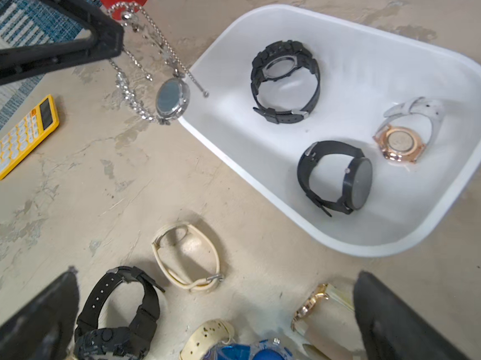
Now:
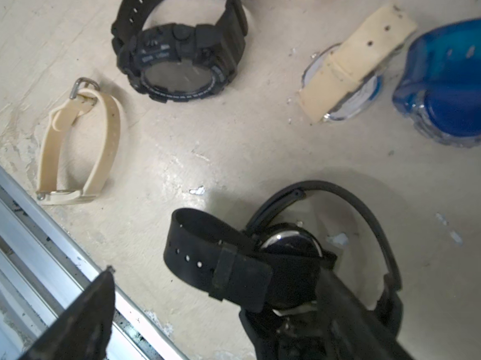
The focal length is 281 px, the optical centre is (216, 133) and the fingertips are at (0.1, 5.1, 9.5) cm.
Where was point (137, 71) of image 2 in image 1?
[82, 359]
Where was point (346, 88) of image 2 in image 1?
out of view
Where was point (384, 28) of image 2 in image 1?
[196, 344]
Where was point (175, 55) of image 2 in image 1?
[101, 351]
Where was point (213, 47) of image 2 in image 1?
[124, 343]
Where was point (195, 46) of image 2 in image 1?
[114, 344]
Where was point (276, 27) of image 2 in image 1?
[179, 309]
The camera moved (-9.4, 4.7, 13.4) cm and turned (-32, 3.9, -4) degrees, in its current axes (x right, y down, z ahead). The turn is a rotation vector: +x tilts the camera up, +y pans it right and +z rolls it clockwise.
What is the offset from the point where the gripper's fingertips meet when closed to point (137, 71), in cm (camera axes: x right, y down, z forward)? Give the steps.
Match in image 1: (82, 359)
Lens distortion: small, but non-square pixels can throw off triangulation
Estimated depth ≈ 13.8 cm
Right of the camera = (x − centre x) × depth / focal length = (137 − 216) × 13.8 / 281 = -3.9 cm
Down from the camera = (y − centre y) × depth / focal length = (71 − 133) × 13.8 / 281 = -3.0 cm
Offset = (right, down, depth) − fingertips = (-3.9, -3.0, 13.8) − (0.1, 5.1, 9.5) = (-4.0, -8.1, 4.3) cm
Between the fingers? no
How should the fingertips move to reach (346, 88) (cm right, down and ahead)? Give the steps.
Match in image 1: out of view, so can't triangulate
Estimated depth ≈ 11.3 cm
Right of the camera = (x − centre x) × depth / focal length = (346 − 216) × 11.3 / 281 = 5.2 cm
Down from the camera = (y − centre y) × depth / focal length = (88 − 133) × 11.3 / 281 = -1.8 cm
Offset = (right, down, depth) − fingertips = (5.2, -1.8, 11.3) − (0.1, 5.1, 9.5) = (5.1, -6.9, 1.8) cm
Between the fingers? no
